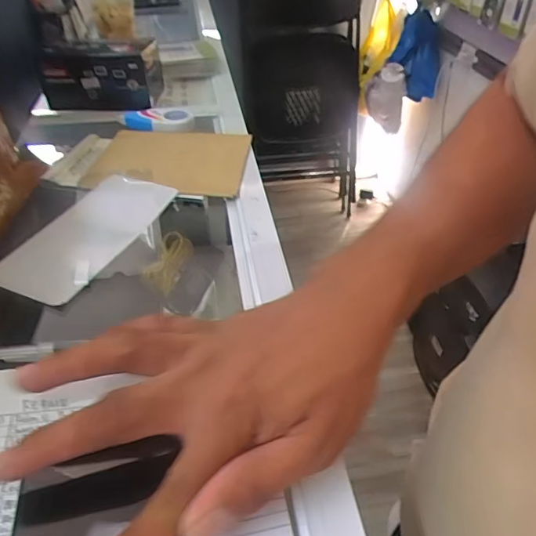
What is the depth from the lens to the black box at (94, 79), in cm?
57.8
